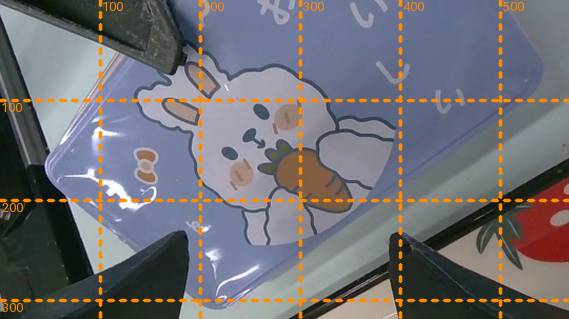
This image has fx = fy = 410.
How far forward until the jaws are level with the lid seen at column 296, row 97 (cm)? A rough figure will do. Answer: 5 cm.
